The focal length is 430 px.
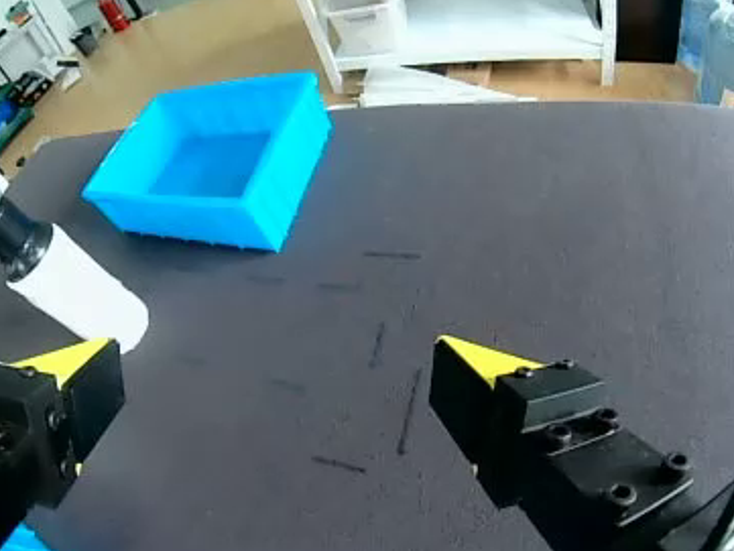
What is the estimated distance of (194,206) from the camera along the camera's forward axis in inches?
12.89

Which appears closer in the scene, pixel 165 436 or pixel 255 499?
pixel 255 499

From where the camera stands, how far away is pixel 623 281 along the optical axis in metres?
0.277

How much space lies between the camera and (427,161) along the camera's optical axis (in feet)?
1.238

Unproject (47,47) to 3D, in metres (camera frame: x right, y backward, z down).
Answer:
(-3.368, -3.158, -2.326)

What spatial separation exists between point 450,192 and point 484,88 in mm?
1295

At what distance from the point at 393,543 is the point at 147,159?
1.524ft

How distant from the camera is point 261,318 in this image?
33.8 centimetres

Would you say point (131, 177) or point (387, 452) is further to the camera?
point (131, 177)

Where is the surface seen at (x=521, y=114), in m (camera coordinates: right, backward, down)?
(0.154, -0.377, -0.147)

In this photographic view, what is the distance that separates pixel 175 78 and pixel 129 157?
2380mm

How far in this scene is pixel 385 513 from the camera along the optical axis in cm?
24.3

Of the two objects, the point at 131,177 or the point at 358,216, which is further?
the point at 131,177

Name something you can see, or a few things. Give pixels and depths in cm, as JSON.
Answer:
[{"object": "bottle", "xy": [66, 279], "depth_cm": 26.7}]

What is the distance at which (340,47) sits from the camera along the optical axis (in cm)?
160.6

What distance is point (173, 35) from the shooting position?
275.0 cm

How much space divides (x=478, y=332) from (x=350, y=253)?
123 millimetres

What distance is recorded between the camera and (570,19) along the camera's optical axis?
1343 mm
